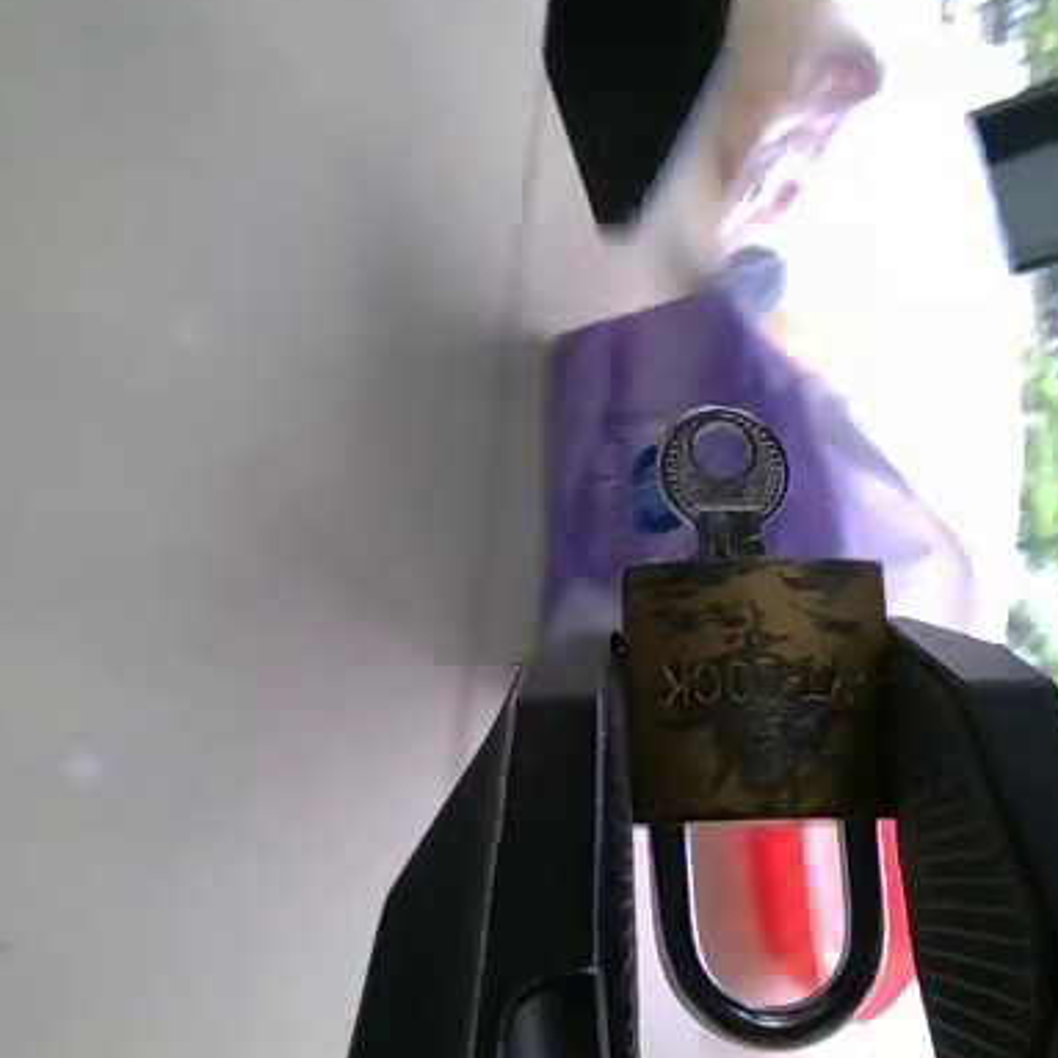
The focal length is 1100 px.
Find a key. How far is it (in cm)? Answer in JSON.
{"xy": [722, 487], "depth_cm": 10.7}
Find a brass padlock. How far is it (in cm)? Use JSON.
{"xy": [749, 683], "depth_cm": 9.5}
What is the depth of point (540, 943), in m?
0.062
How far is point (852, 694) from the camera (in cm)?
9.5
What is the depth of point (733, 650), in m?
0.095
